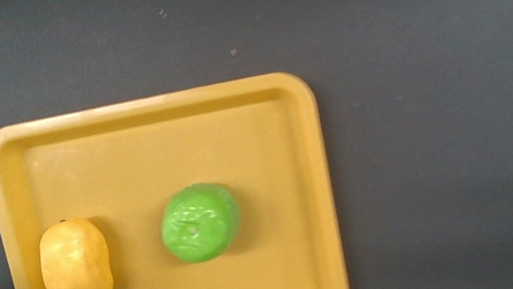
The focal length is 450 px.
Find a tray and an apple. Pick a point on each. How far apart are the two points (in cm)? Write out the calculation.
Tray: at (272, 116), depth ≈ 44.2 cm
Apple: at (200, 223), depth ≈ 38.3 cm
Difference across the image ≈ 11.7 cm
Depth difference = 44.2 - 38.3 = 5.9 cm
Distance = sqrt(difference across the image^2 + depth difference^2) = sqrt(11.7^2 + 5.9^2) = 13.1 cm
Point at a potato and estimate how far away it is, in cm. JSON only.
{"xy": [76, 261], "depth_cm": 39.9}
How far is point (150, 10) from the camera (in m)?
0.433
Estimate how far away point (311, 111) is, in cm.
41.5
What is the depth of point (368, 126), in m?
0.445
